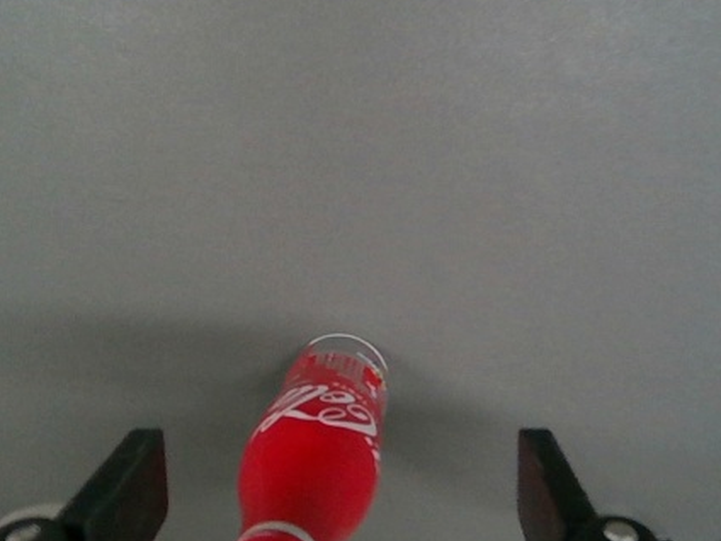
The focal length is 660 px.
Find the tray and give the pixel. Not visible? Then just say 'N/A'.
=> N/A
Work out how far the bottle is from the camera's viewpoint. In cm, please. Say it as you would aloud. Not visible? Then just say 'N/A'.
=> twenty-one centimetres
